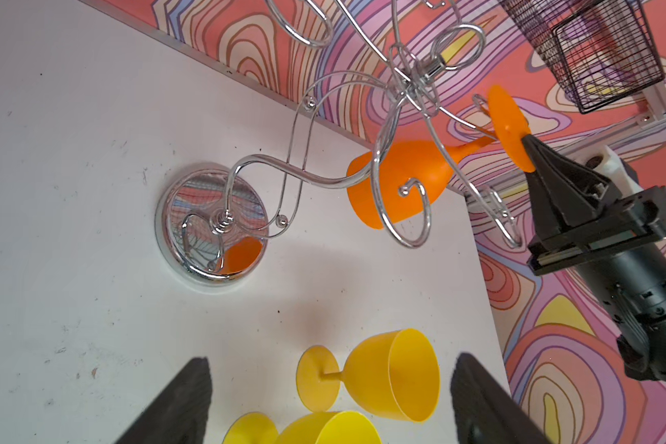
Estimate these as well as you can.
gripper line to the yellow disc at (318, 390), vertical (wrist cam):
0.350m down
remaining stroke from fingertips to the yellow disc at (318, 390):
0.235m
